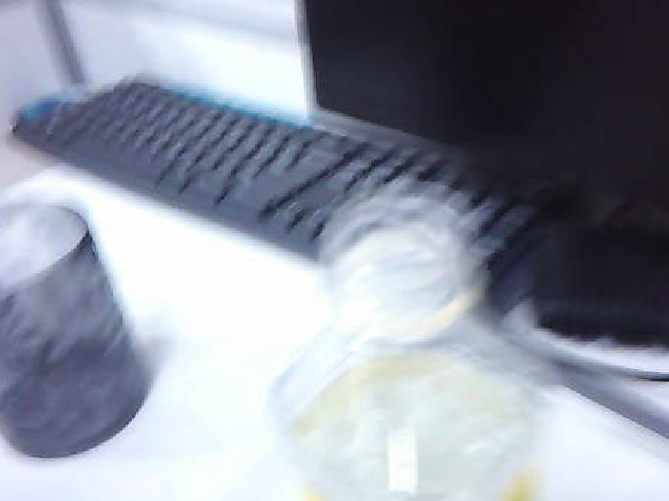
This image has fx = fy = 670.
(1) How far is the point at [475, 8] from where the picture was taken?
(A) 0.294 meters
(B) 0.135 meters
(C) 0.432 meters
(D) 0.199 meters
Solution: (A)
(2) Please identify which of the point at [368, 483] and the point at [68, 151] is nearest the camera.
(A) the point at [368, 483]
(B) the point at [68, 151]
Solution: (A)
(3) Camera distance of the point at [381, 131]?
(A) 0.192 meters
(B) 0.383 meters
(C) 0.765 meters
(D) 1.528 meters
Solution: (B)
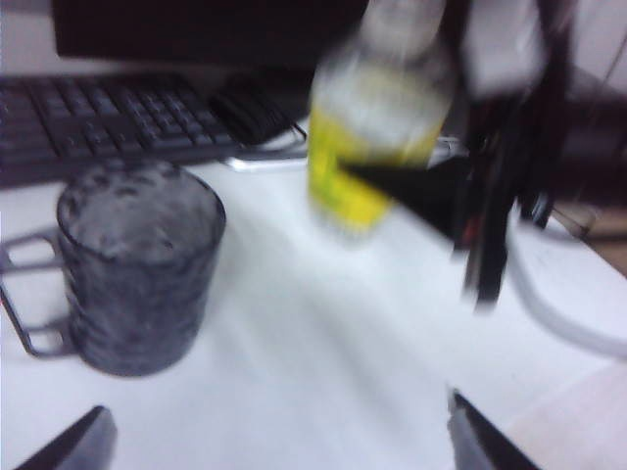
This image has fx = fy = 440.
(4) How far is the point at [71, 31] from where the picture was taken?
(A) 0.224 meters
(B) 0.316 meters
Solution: (B)
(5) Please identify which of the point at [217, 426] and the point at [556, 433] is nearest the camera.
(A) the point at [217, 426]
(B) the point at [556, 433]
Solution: (A)
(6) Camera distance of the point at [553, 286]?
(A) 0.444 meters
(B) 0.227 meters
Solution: (A)
